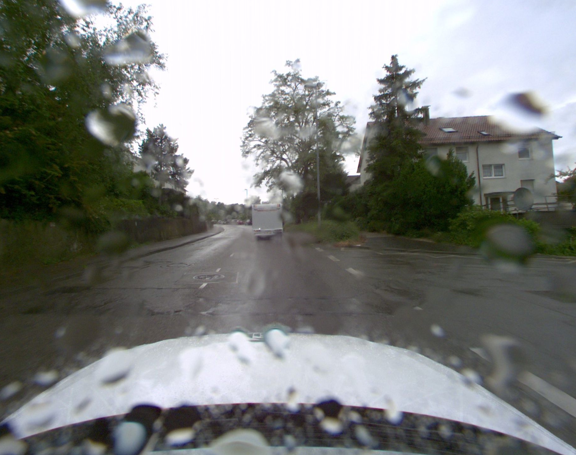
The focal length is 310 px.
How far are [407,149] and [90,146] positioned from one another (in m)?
18.7

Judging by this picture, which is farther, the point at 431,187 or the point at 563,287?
the point at 431,187

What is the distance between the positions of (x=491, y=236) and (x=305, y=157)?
15.9m

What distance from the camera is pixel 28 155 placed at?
7820mm

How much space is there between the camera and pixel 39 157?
8.15 metres

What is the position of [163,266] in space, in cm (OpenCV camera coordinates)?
(-423, 129, 995)

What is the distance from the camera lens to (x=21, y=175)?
825cm

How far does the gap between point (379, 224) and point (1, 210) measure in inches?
830

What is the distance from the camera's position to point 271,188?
38.4 m

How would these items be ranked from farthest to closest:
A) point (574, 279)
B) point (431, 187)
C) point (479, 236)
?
point (431, 187) → point (479, 236) → point (574, 279)

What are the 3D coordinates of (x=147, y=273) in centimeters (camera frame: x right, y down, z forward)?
(-413, 133, 862)

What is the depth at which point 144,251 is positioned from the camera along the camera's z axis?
45.4ft

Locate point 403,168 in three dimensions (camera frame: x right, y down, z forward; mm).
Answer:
(6942, -3602, 19522)

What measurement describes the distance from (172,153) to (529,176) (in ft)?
102

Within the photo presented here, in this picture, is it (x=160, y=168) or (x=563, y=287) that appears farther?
(x=160, y=168)

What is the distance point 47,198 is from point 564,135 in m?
37.1

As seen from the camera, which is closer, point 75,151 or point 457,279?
point 457,279

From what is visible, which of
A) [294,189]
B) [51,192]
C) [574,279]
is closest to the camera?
[574,279]

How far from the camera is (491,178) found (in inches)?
1124

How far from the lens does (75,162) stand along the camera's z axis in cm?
935

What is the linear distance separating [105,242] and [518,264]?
52.2ft

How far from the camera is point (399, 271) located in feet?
30.7

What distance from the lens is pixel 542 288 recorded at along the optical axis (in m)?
7.28
